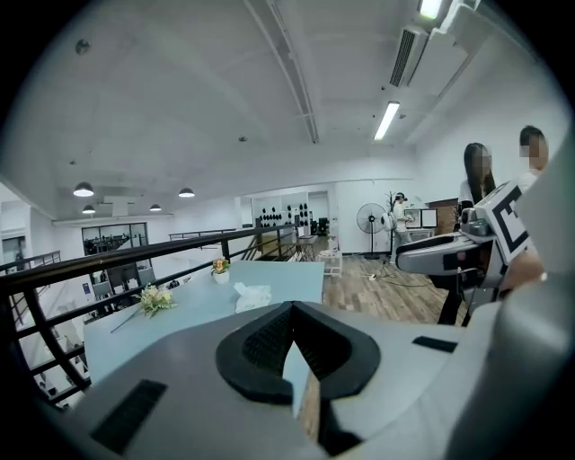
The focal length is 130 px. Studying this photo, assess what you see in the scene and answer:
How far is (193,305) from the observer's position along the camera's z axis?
46.7cm

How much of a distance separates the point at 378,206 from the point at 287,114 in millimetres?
3116

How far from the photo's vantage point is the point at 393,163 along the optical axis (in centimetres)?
294.6

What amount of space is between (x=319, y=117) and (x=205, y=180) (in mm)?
4175

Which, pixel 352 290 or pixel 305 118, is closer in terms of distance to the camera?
pixel 352 290

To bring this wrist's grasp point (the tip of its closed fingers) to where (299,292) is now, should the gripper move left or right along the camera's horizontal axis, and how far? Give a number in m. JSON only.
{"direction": "right", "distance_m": 0.037}

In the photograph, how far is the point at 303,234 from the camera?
2.84 metres

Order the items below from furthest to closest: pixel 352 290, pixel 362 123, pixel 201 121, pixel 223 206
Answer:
pixel 223 206
pixel 362 123
pixel 201 121
pixel 352 290

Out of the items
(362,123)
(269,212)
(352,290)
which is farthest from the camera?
(269,212)

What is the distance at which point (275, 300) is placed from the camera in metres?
0.53

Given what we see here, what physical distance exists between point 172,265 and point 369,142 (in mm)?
8577

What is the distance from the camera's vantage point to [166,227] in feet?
15.94

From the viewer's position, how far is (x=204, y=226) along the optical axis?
4.68 metres

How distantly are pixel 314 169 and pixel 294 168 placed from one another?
23.21 inches

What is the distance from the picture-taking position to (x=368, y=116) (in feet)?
7.24

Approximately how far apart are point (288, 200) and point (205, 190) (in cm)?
329.6

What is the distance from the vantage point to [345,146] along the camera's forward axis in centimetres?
323.0

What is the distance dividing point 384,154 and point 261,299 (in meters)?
4.39

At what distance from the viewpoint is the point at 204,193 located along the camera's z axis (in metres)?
4.31

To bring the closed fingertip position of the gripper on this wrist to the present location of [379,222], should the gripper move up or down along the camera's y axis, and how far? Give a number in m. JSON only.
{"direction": "up", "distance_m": 0.329}

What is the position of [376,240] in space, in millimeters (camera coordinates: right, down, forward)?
(2379, 204, 3332)

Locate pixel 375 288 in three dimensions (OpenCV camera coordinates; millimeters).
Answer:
(1311, 863, 1798)

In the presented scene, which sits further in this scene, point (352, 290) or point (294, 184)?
point (294, 184)

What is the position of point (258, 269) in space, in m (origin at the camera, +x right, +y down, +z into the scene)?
(-0.226, 0.261, 0.942)

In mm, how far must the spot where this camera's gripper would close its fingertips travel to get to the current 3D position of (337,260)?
2600

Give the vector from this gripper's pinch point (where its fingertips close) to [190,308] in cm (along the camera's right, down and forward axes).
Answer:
(-41.1, 25.7, 32.8)

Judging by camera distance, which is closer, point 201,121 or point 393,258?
point 201,121
